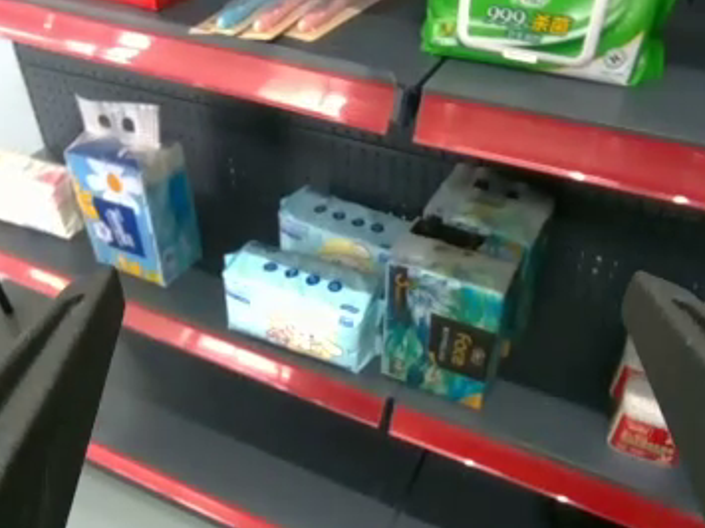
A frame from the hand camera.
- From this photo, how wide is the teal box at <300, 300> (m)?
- roughly 0.130m
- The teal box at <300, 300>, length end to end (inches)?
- Roughly 8.7in at its longest.
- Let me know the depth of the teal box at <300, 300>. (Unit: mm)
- 844mm, roughly.
